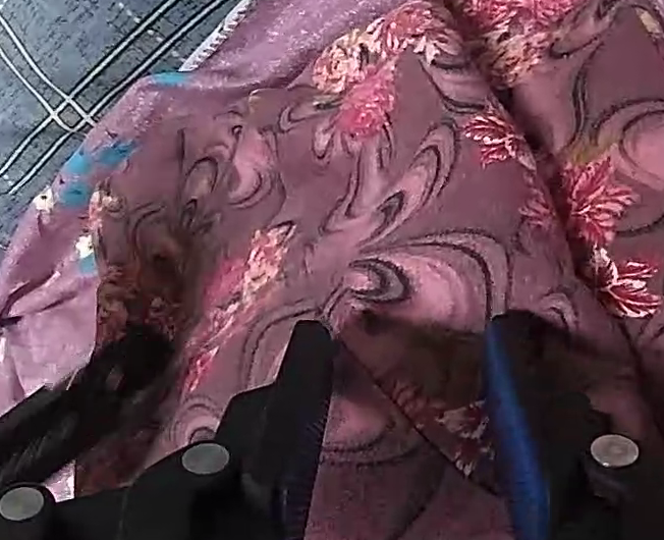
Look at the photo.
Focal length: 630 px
how far is it the surface at 471,255 to the surface at 455,164 Answer: 2.2 centimeters
The surface at 625,43 — depth? Answer: 13.0 centimeters
Distance of the surface at 471,255 from the lens? Answer: 12.0 centimeters
How far away from the viewer does the surface at 396,237 sit? Answer: 13.3 centimeters
